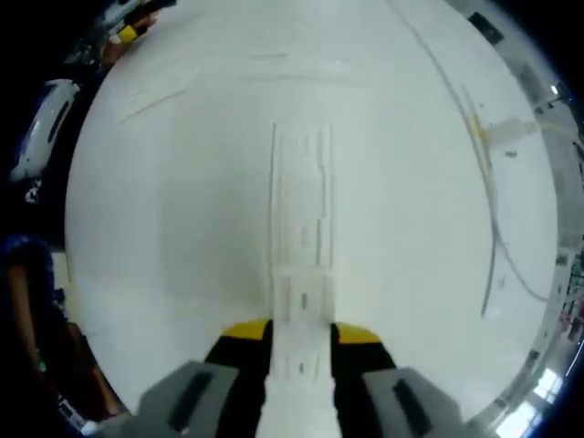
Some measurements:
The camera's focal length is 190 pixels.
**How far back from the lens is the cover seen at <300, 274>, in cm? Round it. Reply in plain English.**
From where the picture was taken, the cover seen at <300, 274> is about 13 cm away.

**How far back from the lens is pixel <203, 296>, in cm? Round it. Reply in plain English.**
From where the picture was taken, pixel <203, 296> is about 13 cm away.

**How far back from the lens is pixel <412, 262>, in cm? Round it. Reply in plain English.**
From where the picture was taken, pixel <412, 262> is about 13 cm away.

